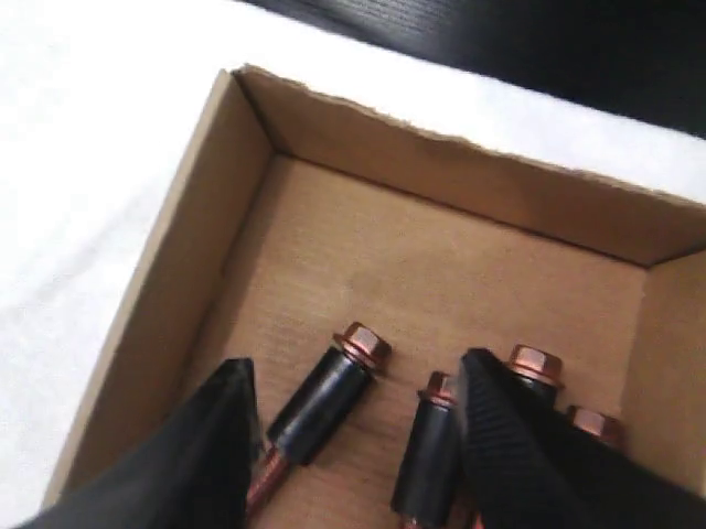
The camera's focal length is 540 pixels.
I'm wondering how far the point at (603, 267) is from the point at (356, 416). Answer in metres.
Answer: 0.104 metres
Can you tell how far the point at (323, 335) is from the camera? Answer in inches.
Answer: Roughly 7.5 inches.
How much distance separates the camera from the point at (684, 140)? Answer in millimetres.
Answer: It's about 211 millimetres away.
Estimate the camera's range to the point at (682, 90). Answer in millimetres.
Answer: The camera is 215 millimetres from the point at (682, 90).
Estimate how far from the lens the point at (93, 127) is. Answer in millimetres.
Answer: Estimated at 204 millimetres.
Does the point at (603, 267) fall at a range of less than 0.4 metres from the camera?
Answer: yes
